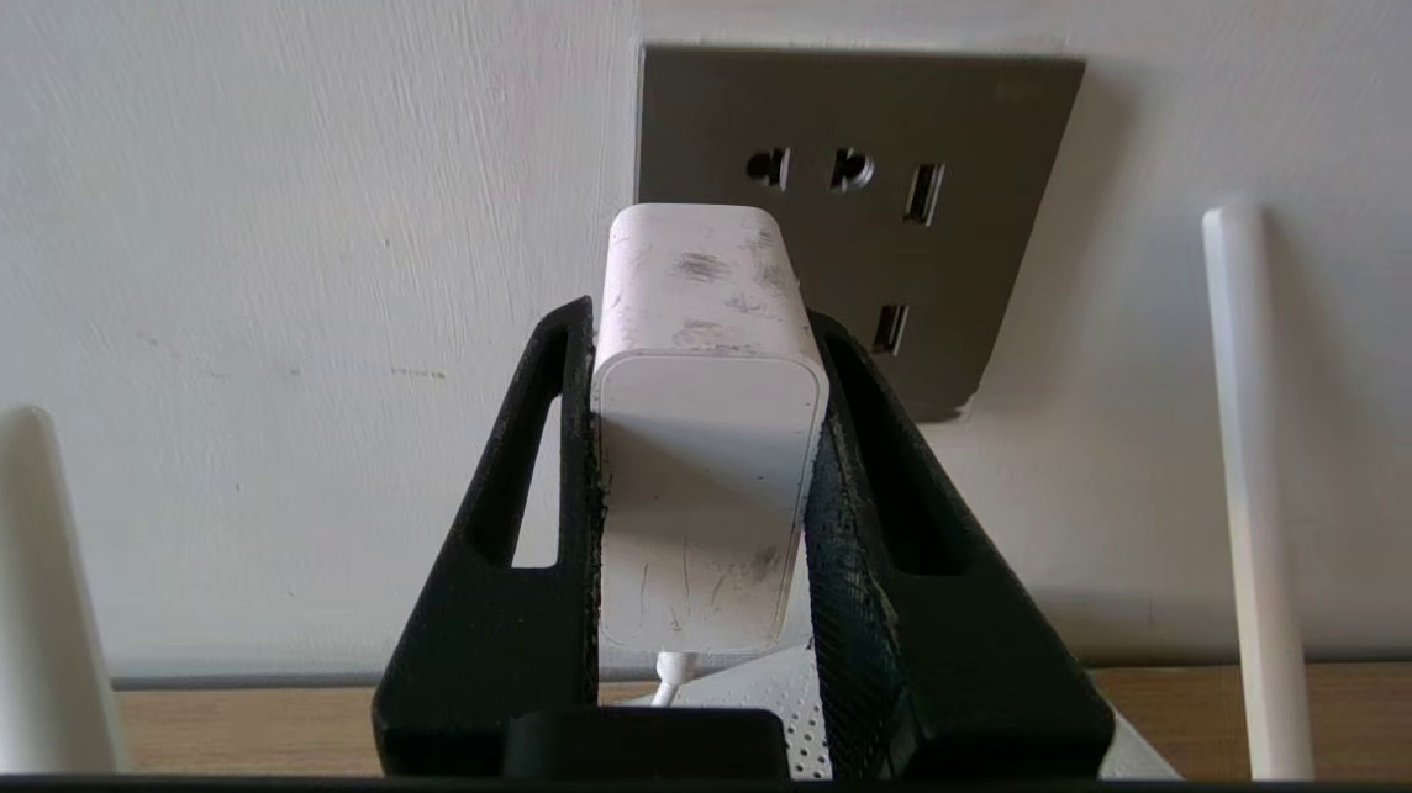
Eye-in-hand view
Grasp planning: width of the white adapter?
=> 2.8 centimetres.
Along its longest axis, how long is the white adapter?
=> 7.1 centimetres.
How far does the camera sit from the white adapter?
=> 9.9 centimetres.
What's the camera depth reading for the wall socket?
=> 16.0 centimetres.
